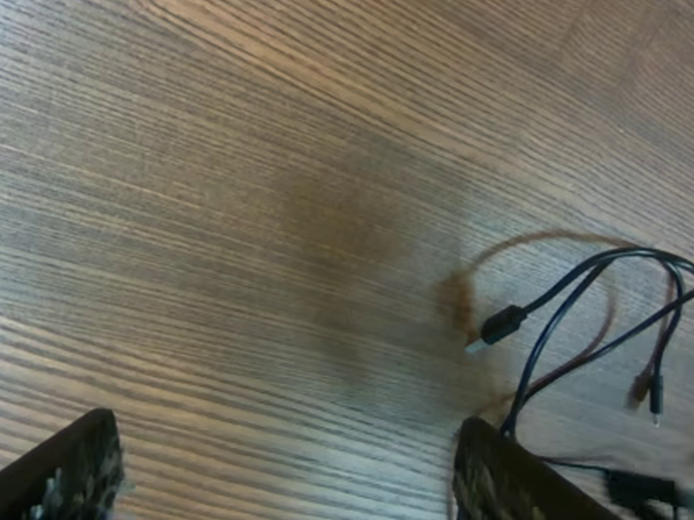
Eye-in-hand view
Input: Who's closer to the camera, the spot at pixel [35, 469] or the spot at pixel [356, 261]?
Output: The spot at pixel [35, 469].
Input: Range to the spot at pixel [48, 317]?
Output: 19.4 centimeters.
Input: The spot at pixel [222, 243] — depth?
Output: 20.8 centimeters.
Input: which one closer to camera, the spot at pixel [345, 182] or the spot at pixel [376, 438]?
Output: The spot at pixel [345, 182].
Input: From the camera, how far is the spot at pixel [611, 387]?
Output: 31.0 centimeters.
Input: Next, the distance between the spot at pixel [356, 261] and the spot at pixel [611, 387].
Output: 17.7 centimeters.
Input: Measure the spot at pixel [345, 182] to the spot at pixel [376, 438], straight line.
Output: 13.1 centimeters.
